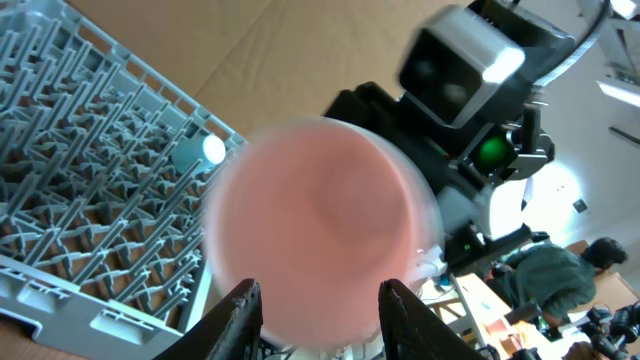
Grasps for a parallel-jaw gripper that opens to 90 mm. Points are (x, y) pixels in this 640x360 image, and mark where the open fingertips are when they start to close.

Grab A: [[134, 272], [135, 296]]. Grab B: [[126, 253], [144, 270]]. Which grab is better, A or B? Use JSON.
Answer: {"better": "A", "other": "misses"}

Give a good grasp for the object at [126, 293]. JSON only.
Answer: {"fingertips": [[125, 273], [145, 291]]}

